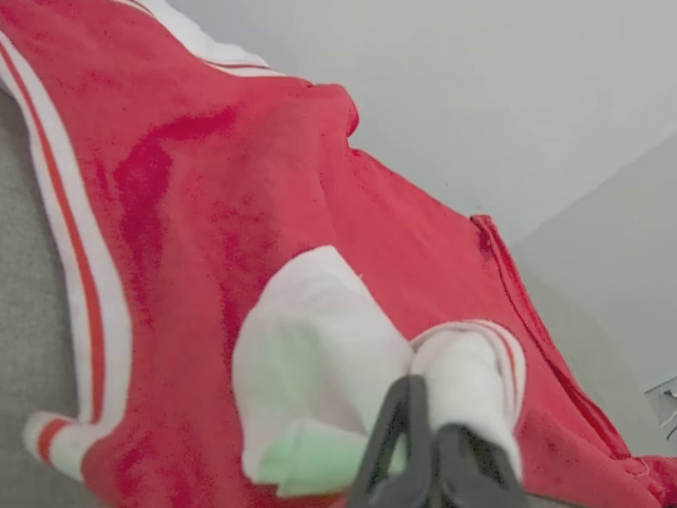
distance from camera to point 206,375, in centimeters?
Approx. 19.1 centimeters
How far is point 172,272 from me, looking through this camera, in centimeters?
Approx. 21.3 centimeters
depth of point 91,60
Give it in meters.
Approx. 0.272 meters
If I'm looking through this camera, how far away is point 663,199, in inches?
Approx. 31.6 inches
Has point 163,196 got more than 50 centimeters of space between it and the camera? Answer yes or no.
No
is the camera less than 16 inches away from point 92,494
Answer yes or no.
Yes
